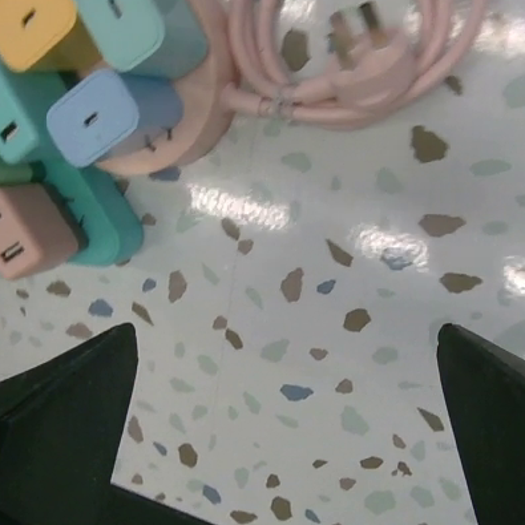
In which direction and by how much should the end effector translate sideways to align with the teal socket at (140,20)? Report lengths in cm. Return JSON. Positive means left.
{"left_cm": 5.4}

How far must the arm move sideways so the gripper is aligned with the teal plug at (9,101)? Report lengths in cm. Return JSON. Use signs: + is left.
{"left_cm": 11.6}

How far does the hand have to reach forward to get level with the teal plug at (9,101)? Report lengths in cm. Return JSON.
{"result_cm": 11.1}

